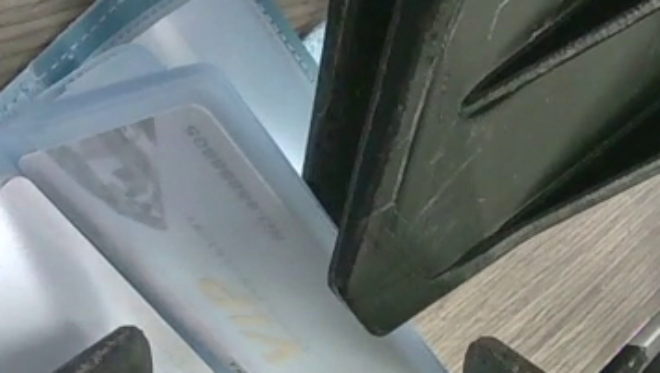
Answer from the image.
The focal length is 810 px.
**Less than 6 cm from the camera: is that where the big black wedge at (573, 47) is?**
no

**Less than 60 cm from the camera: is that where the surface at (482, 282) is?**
yes

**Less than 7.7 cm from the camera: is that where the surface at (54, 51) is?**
no

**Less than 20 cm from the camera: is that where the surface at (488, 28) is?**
yes

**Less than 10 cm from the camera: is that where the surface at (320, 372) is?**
no

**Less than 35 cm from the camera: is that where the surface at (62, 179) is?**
yes

